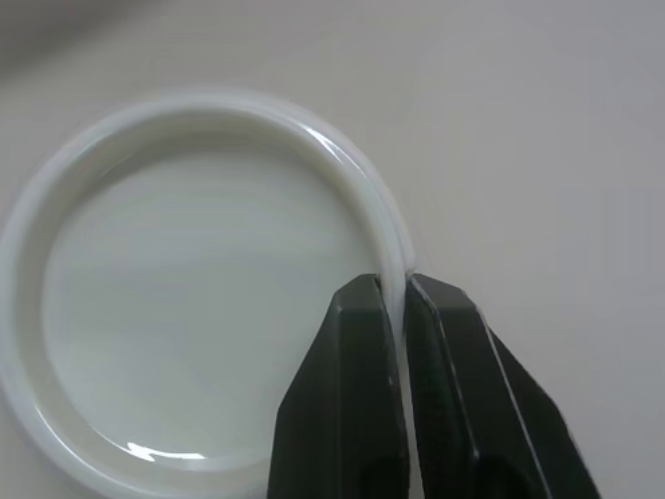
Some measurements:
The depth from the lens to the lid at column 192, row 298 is 108 millimeters.
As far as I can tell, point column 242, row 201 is 111 millimeters from the camera.
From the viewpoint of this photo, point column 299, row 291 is 105 millimeters away.
